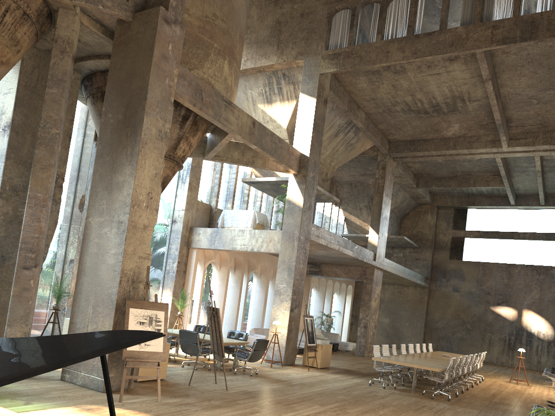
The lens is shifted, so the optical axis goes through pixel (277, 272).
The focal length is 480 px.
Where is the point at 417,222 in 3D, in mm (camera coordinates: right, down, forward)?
(8472, -3038, 28913)

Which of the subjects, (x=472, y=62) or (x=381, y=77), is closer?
(x=472, y=62)

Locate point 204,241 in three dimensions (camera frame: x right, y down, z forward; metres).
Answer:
(-2.50, -1.06, 16.31)

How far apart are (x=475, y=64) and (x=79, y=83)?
10.8m

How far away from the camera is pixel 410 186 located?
2513 cm

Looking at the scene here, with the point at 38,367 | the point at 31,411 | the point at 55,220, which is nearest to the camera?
the point at 38,367

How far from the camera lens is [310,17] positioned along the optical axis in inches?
581

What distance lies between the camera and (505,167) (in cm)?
2116

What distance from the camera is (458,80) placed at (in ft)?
48.6

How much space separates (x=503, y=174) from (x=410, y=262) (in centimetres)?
859

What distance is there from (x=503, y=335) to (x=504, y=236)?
5483 millimetres

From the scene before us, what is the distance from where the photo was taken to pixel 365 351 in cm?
2011

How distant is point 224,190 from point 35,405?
51.9 metres

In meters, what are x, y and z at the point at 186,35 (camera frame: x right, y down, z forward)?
(-1.95, -5.10, 10.24)

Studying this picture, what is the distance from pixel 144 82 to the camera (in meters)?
7.97

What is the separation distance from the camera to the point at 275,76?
15.8 m

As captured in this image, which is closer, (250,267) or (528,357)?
(250,267)

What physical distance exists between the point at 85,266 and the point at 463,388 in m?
10.4

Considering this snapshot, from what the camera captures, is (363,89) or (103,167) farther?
(363,89)

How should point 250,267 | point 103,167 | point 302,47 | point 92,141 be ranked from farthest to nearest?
1. point 250,267
2. point 302,47
3. point 92,141
4. point 103,167

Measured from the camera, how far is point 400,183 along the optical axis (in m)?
24.9

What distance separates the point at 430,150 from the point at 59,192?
48.7 ft

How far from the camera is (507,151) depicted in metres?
18.9
